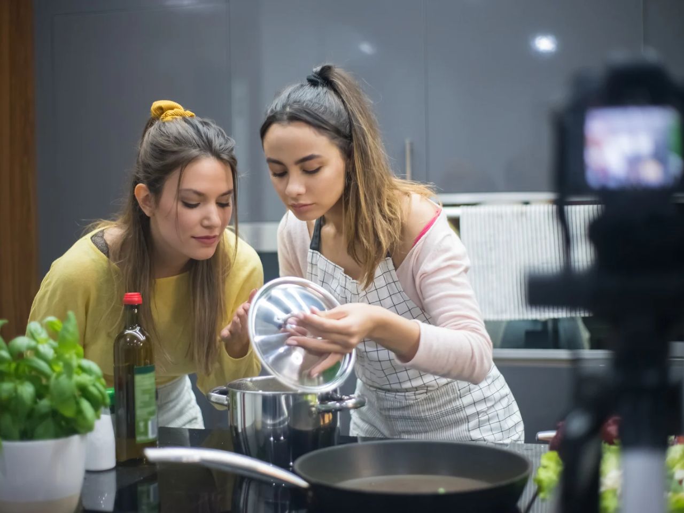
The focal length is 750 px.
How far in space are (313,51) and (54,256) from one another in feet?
4.20

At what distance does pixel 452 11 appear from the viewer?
8.10 ft

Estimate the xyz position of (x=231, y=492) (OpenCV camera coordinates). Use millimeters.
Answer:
(-138, 294, 939)

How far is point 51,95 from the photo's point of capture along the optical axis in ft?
9.60

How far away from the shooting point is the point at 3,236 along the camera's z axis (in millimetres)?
2873

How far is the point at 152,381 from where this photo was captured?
111 centimetres

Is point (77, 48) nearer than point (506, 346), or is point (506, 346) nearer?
point (506, 346)

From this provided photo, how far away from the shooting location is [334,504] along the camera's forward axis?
2.34 feet

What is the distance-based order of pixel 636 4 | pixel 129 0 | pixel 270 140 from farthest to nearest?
pixel 129 0, pixel 636 4, pixel 270 140

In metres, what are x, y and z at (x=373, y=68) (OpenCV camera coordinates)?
(0.11, -0.64, 2.55)

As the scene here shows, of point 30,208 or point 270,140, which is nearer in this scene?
point 270,140

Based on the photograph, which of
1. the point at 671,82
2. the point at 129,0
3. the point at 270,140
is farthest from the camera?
the point at 129,0

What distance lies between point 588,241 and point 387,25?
2220mm

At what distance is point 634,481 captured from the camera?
1.45ft

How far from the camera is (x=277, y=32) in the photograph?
2658 millimetres

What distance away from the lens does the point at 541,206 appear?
7.84 ft

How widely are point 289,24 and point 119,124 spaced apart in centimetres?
77

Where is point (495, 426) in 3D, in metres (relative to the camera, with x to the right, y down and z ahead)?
(0.31, 0.35, 1.54)

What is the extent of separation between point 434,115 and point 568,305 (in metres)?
2.11

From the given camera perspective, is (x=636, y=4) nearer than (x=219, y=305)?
No

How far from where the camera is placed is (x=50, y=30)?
2906mm

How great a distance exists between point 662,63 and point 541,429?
2139mm

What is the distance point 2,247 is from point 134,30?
0.96m
